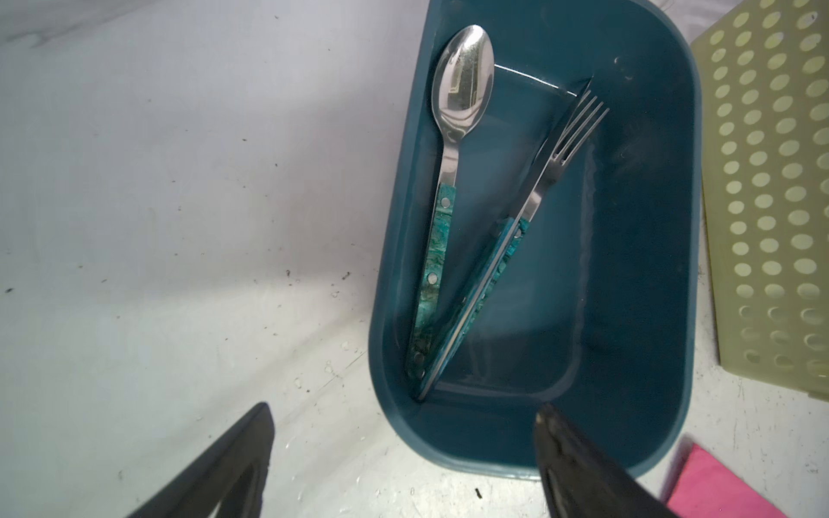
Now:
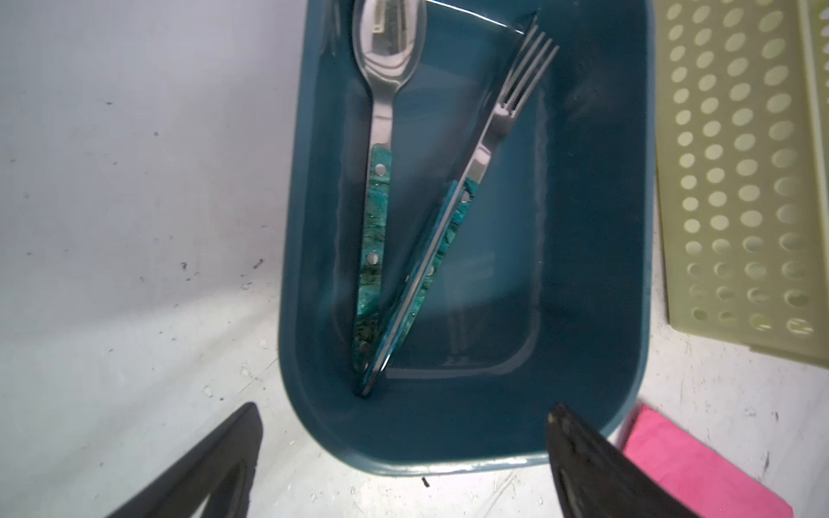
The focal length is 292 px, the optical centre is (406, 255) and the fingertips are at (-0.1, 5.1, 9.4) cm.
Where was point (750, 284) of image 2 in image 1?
[806, 330]
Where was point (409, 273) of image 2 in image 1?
[466, 295]
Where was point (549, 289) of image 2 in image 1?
[591, 325]
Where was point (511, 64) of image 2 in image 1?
[565, 121]
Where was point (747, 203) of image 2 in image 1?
[800, 252]
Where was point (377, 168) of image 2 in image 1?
[443, 201]
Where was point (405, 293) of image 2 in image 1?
[462, 312]
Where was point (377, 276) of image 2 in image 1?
[435, 295]
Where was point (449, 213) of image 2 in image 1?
[504, 246]
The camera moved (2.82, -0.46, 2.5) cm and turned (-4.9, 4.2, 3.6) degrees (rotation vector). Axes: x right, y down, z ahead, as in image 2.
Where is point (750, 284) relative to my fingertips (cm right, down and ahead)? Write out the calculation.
In image 1: (806, 330)
Lens distortion: small
Without the rotation = (806, 330) rotated by (4.9, -4.2, -3.6) degrees = (748, 277)
Disparity in y = 277 - 284 = -7 px, too small to triangulate
Estimated depth: about 17.9 cm
Right of the camera = (x - centre x) * depth / focal length = (750 - 406) * 17.9 / 292 = 21.1 cm
Down from the camera = (y - centre y) * depth / focal length = (284 - 255) * 17.9 / 292 = 1.8 cm
Offset = (right, down, depth) - fingertips = (21.1, 1.8, 17.9) - (-0.1, 5.1, 9.4) = (21.2, -3.3, 8.5) cm
Between the fingers? no
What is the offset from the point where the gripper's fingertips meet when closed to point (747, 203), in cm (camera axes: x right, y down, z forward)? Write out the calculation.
In image 1: (800, 252)
Lens distortion: small
Without the rotation = (800, 252) rotated by (4.9, -4.2, -3.6) degrees = (746, 206)
Disparity in y = 206 - 203 = 3 px, too small to triangulate
Estimated depth: about 17.9 cm
Right of the camera: about 21.0 cm
Down from the camera: about -3.0 cm
Offset = (right, down, depth) - fingertips = (21.0, -3.0, 17.9) - (-0.1, 5.1, 9.4) = (21.1, -8.1, 8.5) cm
Between the fingers? no
